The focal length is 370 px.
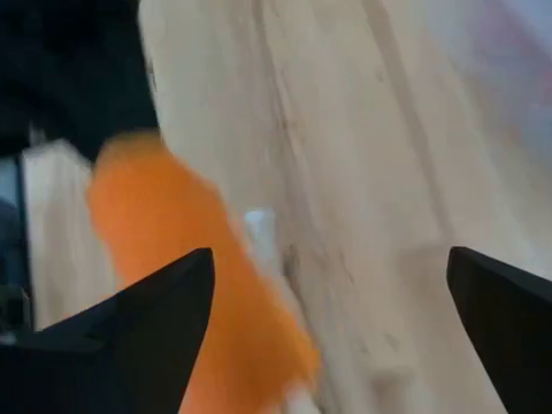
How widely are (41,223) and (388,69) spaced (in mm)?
388

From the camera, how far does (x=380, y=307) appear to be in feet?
0.918

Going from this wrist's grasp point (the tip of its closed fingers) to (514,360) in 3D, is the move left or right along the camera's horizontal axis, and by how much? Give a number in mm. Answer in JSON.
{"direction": "right", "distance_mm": 34}

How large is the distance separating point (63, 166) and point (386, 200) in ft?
1.140

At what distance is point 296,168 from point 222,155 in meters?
0.075

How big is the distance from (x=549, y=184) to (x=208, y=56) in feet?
1.055

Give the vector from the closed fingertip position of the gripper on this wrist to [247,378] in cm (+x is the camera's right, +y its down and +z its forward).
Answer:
(-2.7, 3.7, 1.2)

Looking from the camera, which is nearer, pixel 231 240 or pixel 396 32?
pixel 231 240

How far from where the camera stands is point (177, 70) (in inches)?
15.39

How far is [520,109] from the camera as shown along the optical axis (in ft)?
0.874

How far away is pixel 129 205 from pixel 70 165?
0.326m

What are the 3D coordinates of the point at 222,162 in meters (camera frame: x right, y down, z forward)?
(-0.049, -0.041, 0.352)

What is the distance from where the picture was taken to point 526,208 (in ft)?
0.837

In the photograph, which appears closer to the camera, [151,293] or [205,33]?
[151,293]

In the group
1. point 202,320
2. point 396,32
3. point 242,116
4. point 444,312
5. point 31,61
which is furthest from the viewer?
point 242,116

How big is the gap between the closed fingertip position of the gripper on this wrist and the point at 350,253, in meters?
0.192

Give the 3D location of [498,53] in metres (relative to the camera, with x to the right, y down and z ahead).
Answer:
(0.174, -0.120, 0.278)

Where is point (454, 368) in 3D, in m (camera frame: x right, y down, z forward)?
(0.127, 0.114, 0.254)

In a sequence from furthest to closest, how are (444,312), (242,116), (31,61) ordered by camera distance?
(242,116), (444,312), (31,61)

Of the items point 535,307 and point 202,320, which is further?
point 202,320

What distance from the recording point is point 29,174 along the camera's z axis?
43.9 cm

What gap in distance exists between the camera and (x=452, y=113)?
0.936 ft

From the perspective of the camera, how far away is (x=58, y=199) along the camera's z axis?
1.366ft

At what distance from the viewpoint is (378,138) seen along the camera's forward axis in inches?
11.94

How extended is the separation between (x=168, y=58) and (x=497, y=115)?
1.049ft

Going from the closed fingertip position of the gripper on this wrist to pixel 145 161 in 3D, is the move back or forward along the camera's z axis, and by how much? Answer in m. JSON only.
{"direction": "forward", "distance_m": 0.039}

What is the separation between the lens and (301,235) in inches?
12.30
